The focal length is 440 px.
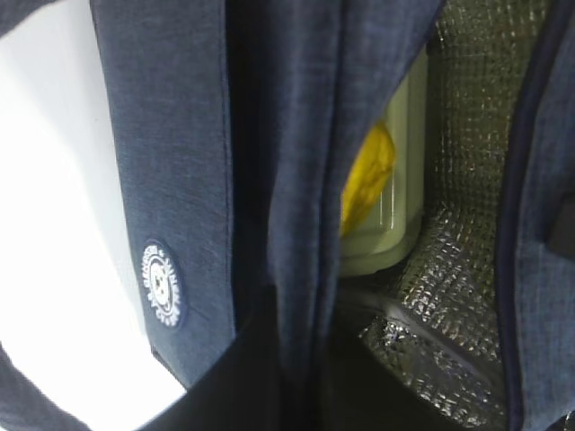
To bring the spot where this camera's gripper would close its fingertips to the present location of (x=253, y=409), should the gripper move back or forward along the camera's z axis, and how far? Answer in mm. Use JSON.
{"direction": "back", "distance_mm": 55}

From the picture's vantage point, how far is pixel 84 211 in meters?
0.23

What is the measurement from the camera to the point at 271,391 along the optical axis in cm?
7.1

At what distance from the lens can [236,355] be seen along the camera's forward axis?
0.08 metres

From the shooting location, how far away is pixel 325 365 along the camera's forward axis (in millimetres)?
80

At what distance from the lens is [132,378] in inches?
10.20

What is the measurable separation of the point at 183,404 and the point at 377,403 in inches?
1.16

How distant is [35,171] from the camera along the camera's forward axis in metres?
0.21

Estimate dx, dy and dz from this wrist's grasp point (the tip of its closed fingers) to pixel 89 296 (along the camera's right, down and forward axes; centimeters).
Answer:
(-10.8, 2.0, 11.8)

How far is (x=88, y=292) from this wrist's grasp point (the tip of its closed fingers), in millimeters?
161

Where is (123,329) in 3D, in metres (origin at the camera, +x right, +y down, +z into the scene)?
(-0.092, 0.072, 0.251)

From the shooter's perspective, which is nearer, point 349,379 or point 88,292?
point 349,379

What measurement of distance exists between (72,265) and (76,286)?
0.01 meters

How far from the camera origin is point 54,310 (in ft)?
0.76

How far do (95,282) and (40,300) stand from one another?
2.6 centimetres

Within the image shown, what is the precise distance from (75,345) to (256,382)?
0.674 feet

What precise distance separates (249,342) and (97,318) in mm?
187

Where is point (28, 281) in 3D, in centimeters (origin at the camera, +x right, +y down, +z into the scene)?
(-13.0, 4.0, 22.3)

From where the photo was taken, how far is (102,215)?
232 millimetres

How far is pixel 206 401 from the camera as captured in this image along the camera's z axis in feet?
0.22

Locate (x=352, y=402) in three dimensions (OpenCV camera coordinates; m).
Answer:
(0.010, 0.031, 0.068)
